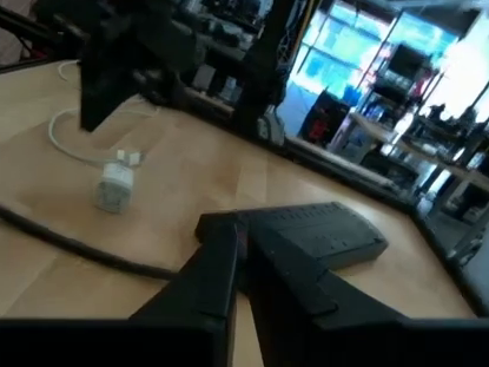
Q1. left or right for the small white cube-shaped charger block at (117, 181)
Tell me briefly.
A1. Pretty sure it's left.

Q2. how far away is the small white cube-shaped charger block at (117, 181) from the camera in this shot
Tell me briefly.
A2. It's 356 mm away.

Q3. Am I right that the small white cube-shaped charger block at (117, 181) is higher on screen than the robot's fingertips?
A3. Yes.

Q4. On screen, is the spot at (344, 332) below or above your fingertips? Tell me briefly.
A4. The spot at (344, 332) appears below the fingertips in the picture.

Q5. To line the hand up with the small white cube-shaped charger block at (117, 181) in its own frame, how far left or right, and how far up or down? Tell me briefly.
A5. You'd move 91 mm to the left and 80 mm down.

